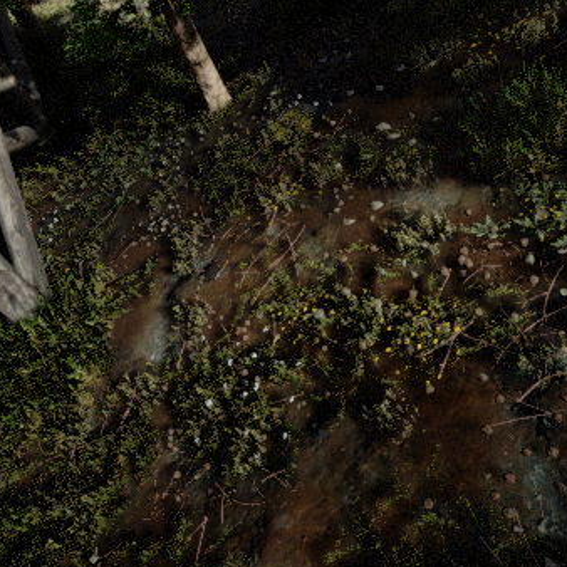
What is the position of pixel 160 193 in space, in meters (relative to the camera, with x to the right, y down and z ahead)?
(-1.66, -1.21, 6.97)

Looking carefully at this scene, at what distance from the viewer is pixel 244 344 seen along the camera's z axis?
510 centimetres

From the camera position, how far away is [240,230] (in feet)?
19.2

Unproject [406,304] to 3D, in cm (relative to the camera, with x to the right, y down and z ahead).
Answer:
(100, 16, 460)

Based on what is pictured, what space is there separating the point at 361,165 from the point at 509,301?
202cm

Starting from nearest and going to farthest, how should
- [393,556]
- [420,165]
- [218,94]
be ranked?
[393,556], [420,165], [218,94]

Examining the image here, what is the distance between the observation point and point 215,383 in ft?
16.0

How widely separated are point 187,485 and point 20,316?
8.77 feet

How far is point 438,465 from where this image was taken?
378cm

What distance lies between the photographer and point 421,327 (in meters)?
4.41

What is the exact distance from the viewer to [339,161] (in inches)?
228

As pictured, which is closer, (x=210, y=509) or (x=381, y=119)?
(x=210, y=509)

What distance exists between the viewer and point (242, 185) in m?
6.31

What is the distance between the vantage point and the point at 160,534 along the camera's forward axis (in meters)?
4.40

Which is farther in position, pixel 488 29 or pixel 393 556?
pixel 488 29

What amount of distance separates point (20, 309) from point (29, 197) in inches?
161

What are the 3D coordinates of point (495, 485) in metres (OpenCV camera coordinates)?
(1.29, 1.24, 3.61)

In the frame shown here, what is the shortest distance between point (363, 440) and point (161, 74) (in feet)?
24.3

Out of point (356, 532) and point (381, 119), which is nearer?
point (356, 532)

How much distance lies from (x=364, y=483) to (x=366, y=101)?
420cm

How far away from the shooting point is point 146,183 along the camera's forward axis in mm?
7442

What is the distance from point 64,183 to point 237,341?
17.2ft

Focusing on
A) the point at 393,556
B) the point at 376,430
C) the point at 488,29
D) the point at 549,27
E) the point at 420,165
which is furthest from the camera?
the point at 488,29
